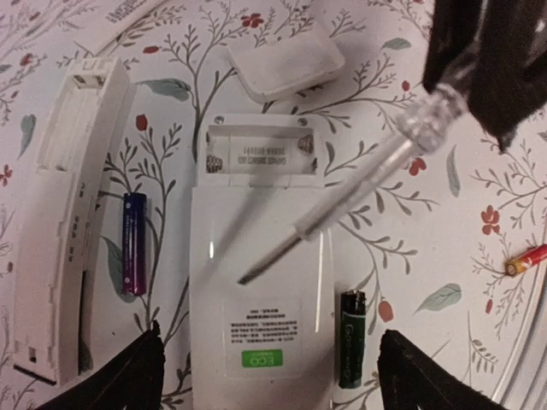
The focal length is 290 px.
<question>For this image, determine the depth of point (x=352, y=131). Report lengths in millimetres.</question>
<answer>140 millimetres.</answer>
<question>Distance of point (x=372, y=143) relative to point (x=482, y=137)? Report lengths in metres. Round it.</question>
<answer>Roughly 0.08 metres.</answer>
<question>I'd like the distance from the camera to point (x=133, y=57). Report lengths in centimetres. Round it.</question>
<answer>Depth: 14 centimetres.</answer>
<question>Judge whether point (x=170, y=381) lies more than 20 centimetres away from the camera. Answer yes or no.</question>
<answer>no</answer>
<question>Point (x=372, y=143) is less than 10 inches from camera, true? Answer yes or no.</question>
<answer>yes</answer>
